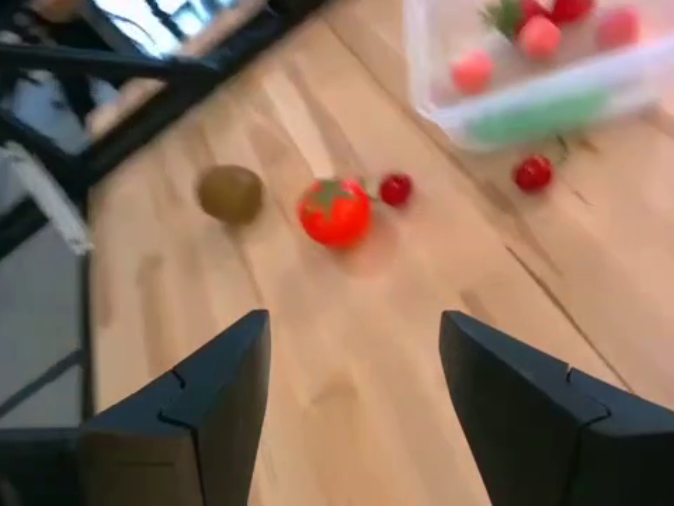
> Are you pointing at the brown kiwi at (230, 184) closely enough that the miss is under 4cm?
no
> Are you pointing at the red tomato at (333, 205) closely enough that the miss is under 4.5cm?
yes
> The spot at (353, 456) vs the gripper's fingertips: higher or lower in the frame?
In the frame, the spot at (353, 456) appears lower than the gripper's fingertips.
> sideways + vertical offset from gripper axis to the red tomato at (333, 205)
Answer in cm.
The gripper should go 0.4cm left and 3.0cm down.
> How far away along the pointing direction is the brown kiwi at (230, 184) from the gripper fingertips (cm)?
31.0cm ahead.
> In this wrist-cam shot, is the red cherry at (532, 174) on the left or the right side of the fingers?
I'd say right.
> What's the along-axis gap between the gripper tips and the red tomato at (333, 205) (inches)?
Close to 8.8in.
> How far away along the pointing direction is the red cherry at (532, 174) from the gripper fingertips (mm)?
203mm forward.
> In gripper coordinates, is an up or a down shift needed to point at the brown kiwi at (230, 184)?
It's down in the gripper's frame.
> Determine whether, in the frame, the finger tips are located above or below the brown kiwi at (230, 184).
In the frame, the finger tips are below the brown kiwi at (230, 184).
